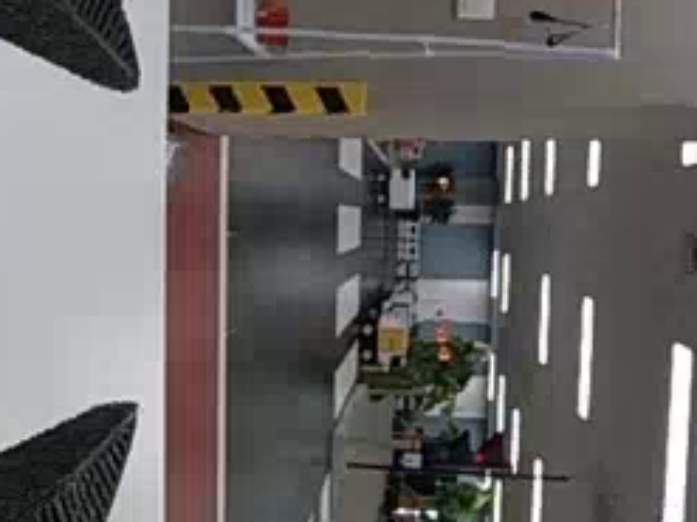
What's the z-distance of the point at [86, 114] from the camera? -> 1.4 feet from the camera.
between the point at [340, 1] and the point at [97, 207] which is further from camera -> The point at [340, 1], it's more distant.
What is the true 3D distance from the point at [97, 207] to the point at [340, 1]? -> Around 6.1 feet.
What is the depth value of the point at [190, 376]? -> Estimated at 9.1 feet.
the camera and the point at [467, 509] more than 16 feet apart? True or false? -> True
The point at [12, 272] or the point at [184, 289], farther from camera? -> It's the point at [184, 289].
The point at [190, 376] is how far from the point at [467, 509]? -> approx 27.1 feet
